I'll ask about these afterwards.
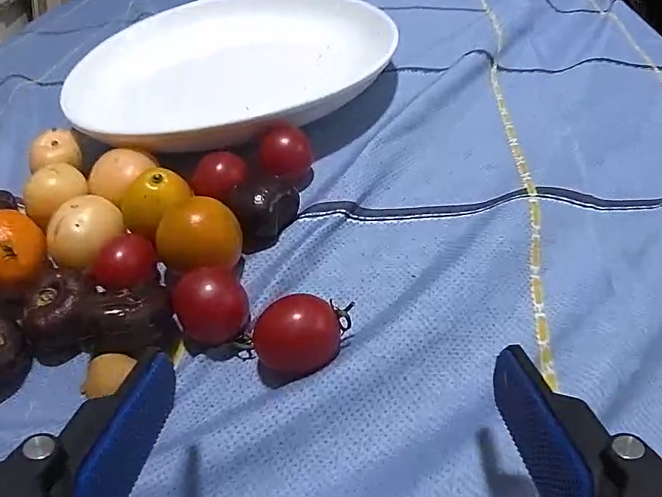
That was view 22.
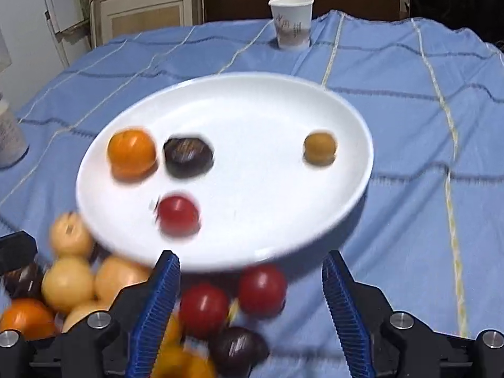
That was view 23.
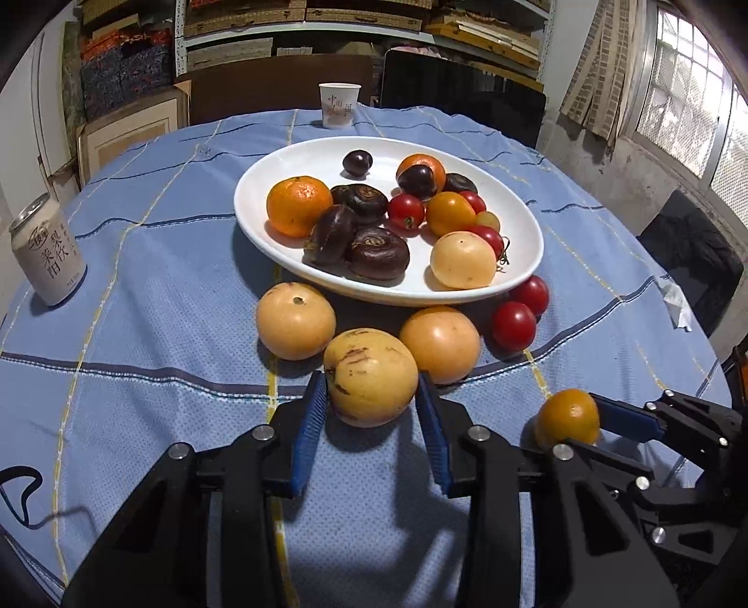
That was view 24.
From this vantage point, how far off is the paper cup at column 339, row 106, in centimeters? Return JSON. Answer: {"result_cm": 40}
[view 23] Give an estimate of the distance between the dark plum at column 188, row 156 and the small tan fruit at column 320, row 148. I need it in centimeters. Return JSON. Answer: {"result_cm": 11}
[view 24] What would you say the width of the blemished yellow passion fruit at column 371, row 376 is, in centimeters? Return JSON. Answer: {"result_cm": 4}
